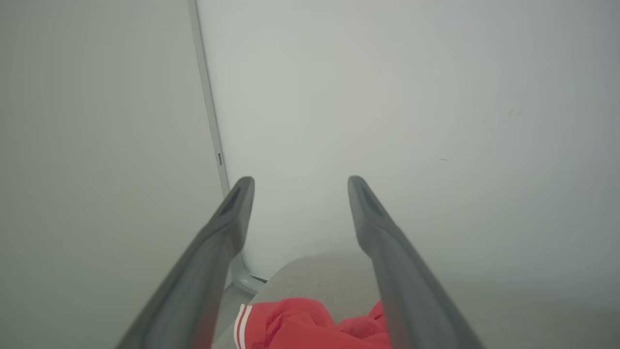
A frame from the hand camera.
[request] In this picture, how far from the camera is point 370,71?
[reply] 19.7 in.
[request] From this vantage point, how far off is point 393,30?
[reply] 18.3 in.
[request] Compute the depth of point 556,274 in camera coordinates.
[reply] 17.5 in.
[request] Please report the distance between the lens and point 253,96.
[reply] 25.4 in.
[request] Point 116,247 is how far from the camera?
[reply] 19.0 in.
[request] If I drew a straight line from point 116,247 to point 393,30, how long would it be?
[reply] 28.3 in.
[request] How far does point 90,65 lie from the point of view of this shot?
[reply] 16.9 in.
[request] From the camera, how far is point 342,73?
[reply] 20.8 in.
